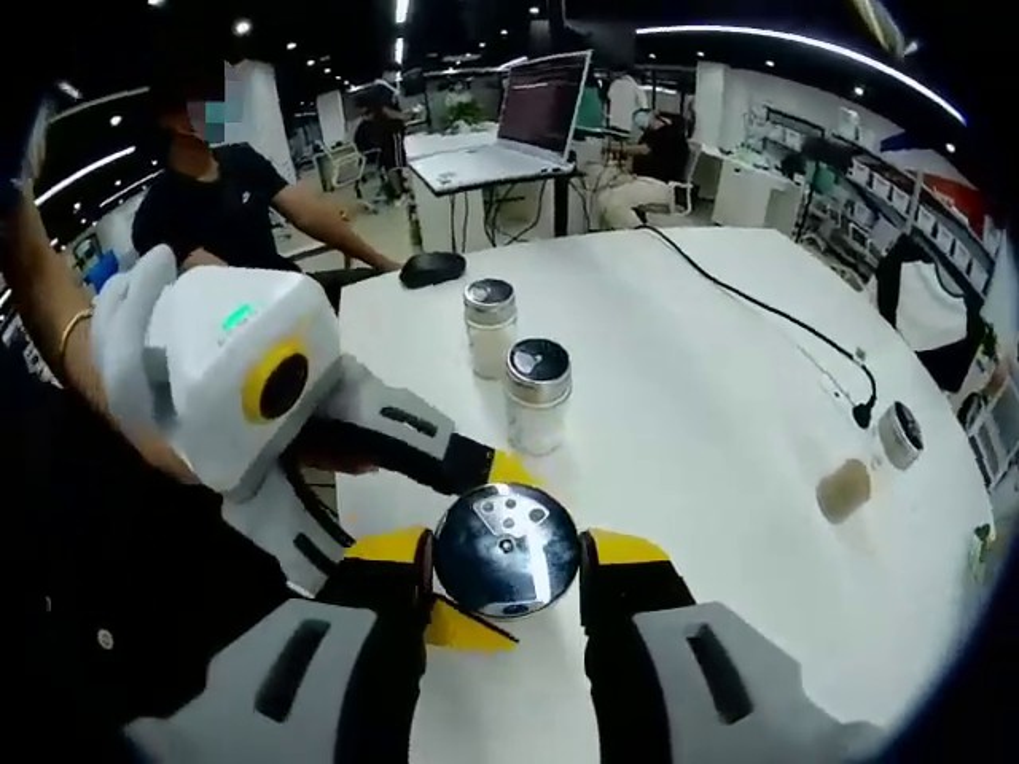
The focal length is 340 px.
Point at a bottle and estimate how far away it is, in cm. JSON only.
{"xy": [489, 301], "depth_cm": 27.0}
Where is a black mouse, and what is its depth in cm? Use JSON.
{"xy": [425, 269], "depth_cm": 45.4}
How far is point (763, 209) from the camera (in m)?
2.205
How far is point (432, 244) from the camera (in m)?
1.858
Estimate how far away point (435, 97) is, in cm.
279.1
